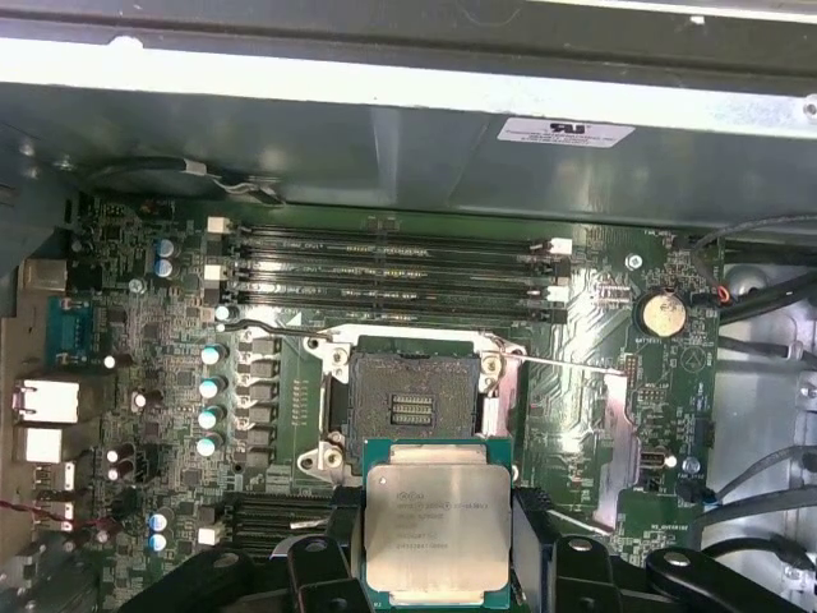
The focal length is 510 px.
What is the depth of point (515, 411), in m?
0.237
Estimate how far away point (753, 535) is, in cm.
25.6
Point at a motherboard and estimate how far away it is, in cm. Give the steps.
Location: (268, 339)
Opposite edges: (110, 404), (709, 419)
Size in pixels = √((709 − 110)² + (419 − 404)²) = 599 px
Real size ≈ 28.5 cm
Distance = focal length × real size ÷ size in pixels = 510 × 28.5 ÷ 599 = 24.3 cm
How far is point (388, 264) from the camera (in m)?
0.234
